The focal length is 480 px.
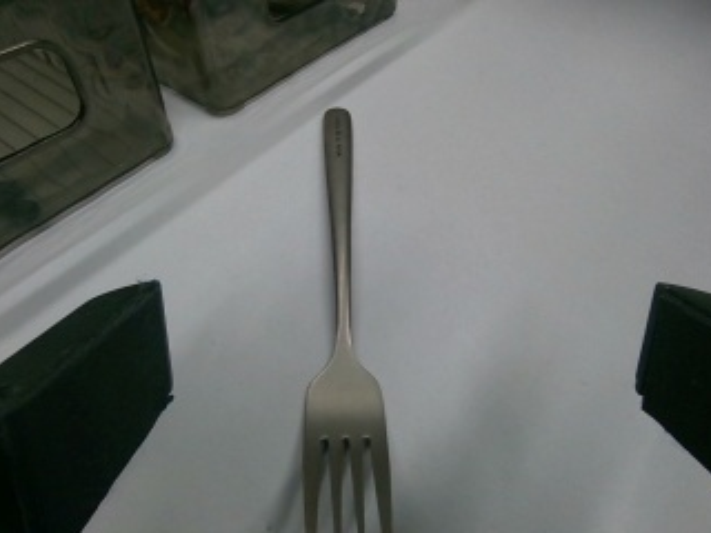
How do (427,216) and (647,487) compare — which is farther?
(427,216)

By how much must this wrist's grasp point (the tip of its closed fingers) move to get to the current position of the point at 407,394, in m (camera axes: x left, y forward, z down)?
(-0.006, 0.036, 0.032)

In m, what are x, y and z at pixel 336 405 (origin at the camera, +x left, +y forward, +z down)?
(0.006, 0.144, 0.042)

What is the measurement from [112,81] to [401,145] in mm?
120

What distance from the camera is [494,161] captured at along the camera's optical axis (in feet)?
0.717

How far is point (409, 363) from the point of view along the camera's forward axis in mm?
155

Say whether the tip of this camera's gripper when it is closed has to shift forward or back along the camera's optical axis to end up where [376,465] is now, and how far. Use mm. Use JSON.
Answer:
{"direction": "forward", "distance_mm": 21}

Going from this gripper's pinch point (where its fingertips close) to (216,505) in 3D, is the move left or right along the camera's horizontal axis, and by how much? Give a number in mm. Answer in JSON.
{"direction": "left", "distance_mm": 48}

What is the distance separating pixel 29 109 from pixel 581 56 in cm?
29.5

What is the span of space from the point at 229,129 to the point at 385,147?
0.238ft

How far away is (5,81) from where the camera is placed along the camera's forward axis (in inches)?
9.20

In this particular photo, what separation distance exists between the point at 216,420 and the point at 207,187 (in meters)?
0.100

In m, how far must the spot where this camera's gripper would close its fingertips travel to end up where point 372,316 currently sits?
0.054

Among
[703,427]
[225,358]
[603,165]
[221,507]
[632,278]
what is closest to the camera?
[703,427]

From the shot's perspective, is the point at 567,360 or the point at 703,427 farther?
the point at 567,360

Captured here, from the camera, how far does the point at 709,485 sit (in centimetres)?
13.6

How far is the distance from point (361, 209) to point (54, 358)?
0.470ft

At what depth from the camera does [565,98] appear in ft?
0.827

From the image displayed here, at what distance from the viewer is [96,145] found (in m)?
0.184

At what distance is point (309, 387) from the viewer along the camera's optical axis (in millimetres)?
149

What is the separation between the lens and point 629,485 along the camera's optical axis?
135 millimetres

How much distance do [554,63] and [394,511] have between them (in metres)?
0.255

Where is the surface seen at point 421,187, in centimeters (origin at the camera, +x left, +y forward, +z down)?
(-2.8, 20.6, -3.4)

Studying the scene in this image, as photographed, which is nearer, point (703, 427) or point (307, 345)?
point (703, 427)

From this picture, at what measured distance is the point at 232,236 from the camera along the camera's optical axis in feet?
0.608

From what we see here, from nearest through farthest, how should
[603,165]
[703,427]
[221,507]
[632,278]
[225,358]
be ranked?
[703,427]
[221,507]
[225,358]
[632,278]
[603,165]

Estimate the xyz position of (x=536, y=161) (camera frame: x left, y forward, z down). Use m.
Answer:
(-0.083, 0.220, -0.048)
